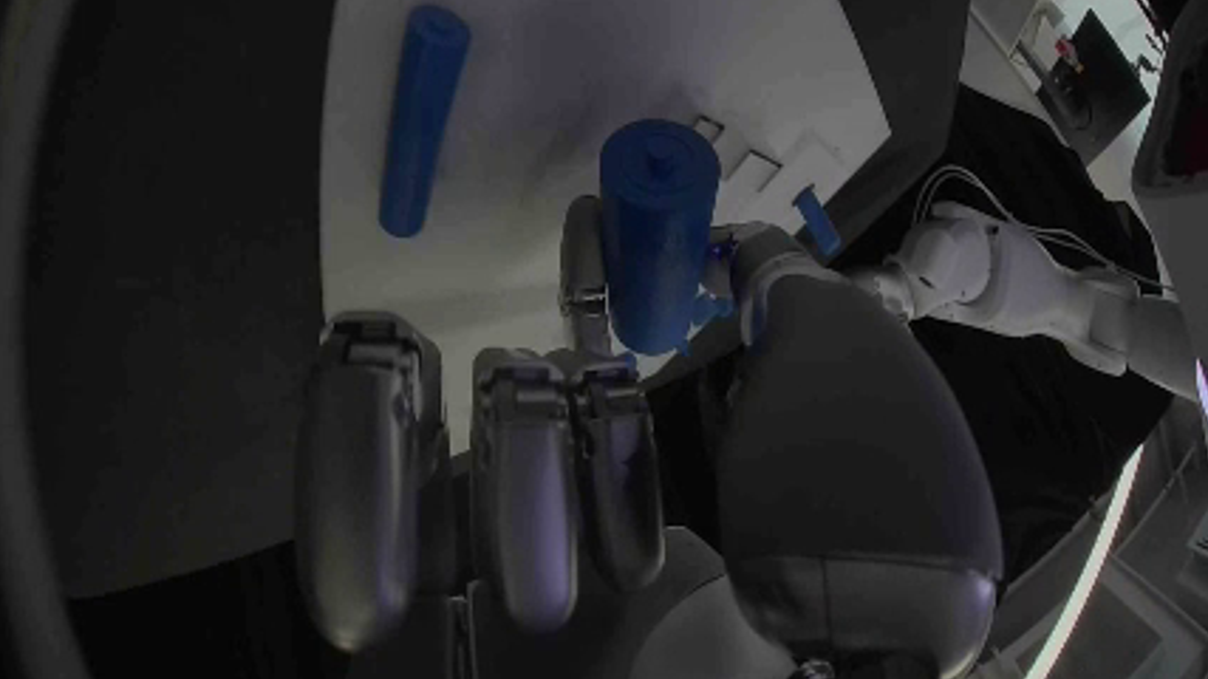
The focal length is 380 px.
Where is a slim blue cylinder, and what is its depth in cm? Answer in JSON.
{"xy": [437, 41], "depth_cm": 6.1}
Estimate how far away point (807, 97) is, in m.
0.18
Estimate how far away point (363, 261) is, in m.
0.10
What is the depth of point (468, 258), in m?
0.14
